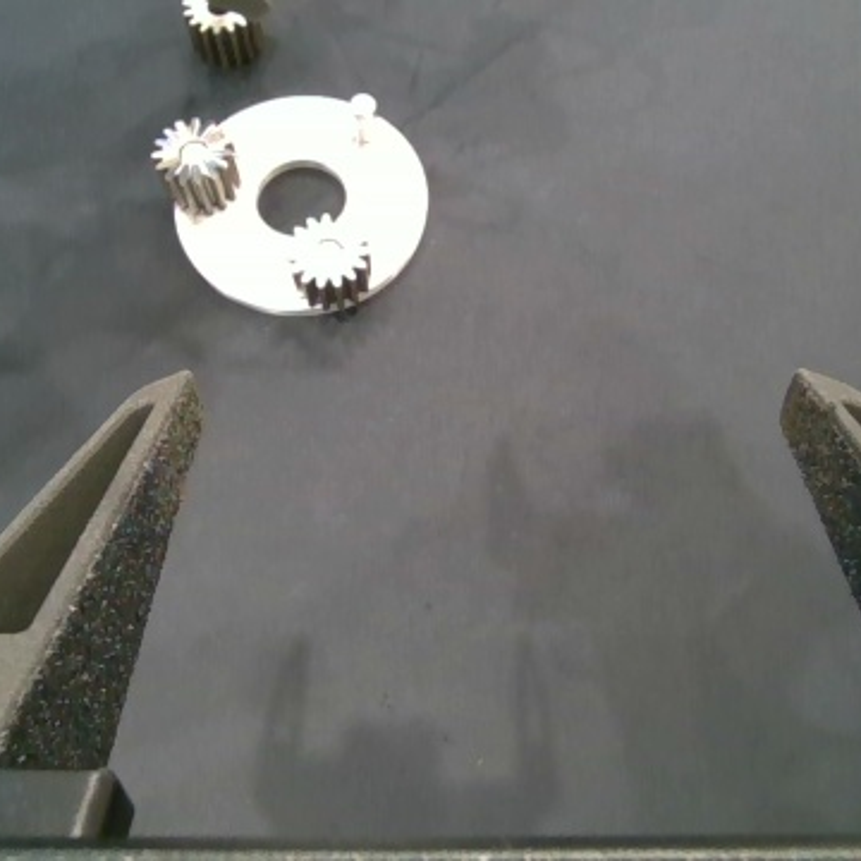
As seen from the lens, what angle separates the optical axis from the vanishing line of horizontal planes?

About 71 degrees.

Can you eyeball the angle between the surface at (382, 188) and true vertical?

About 89 degrees.

